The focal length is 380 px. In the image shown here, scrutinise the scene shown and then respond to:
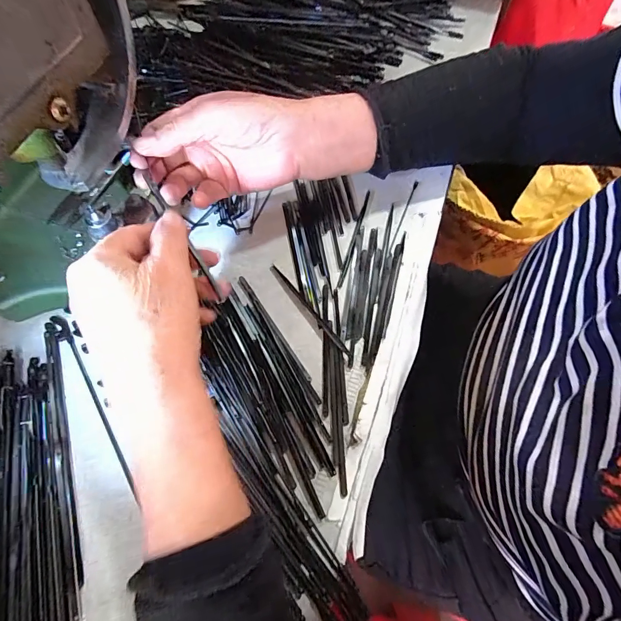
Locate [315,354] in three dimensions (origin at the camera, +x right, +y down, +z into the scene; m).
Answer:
(0.003, 0.032, 0.275)

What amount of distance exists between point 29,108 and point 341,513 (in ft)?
0.851

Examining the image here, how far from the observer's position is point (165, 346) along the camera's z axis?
172mm

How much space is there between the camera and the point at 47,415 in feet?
0.835

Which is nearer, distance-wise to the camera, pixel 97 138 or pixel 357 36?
pixel 97 138

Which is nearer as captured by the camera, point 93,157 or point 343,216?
point 93,157

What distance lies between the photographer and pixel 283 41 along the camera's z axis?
38.6 cm

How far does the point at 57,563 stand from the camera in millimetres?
223

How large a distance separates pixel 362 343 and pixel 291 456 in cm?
9.2

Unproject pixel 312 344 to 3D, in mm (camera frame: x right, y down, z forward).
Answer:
(2, 25, 279)

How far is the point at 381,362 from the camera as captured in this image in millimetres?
268

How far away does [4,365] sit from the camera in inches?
10.40

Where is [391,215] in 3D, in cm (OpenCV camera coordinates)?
(7.0, -8.2, 32.8)

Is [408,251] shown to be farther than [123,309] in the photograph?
Yes

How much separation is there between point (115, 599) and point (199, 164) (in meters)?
0.289

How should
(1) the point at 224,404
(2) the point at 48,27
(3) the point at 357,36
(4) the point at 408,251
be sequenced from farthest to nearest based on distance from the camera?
(3) the point at 357,36 > (4) the point at 408,251 > (1) the point at 224,404 > (2) the point at 48,27

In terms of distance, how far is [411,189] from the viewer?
34.0 centimetres

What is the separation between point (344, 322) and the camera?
0.931 feet

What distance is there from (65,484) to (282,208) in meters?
0.254

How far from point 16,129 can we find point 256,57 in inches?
11.39

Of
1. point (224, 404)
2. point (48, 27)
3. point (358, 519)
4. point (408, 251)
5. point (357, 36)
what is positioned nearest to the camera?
point (48, 27)

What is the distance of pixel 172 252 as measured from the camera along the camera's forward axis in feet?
0.678

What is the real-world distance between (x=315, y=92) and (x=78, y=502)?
37.9cm
